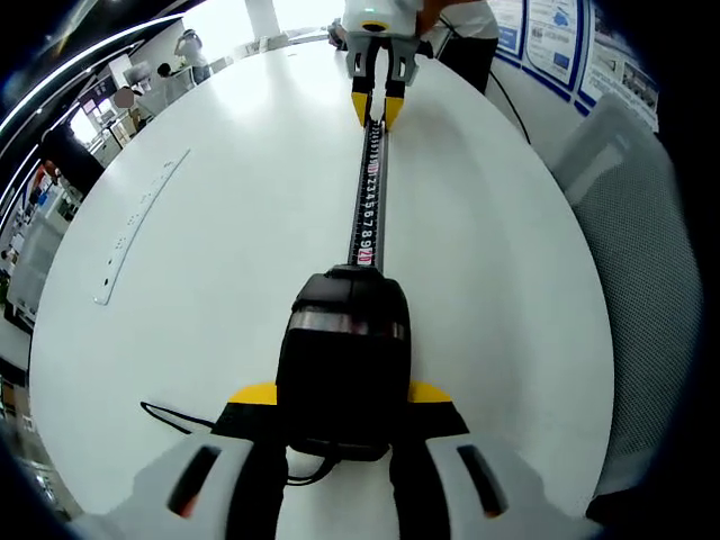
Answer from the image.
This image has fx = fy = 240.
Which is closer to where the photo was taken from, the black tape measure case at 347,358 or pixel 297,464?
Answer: black tape measure case at 347,358
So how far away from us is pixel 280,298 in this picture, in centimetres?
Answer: 16.8
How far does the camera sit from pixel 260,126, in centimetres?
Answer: 30.9
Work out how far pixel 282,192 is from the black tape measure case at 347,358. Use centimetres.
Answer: 19.5
